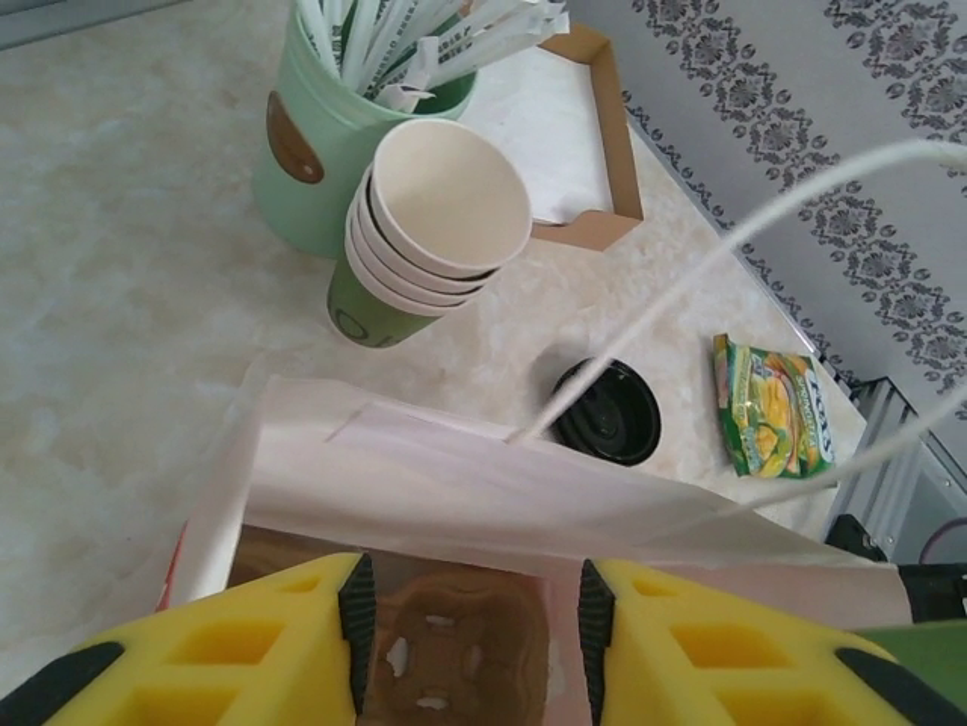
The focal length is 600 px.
Find the gripper displacement, left-right and up-down in the camera view, that aligns it with the brown cup carrier at pixel (469, 666). Answer in cm. No need to be exact. -> 0 cm to the left, 24 cm down.
Tell me whether the jaws would still fall short of the brown cup carrier at pixel (469, 666) once pushed 8 cm along their axis. Write 1 for yes and 0 for no. -> 1
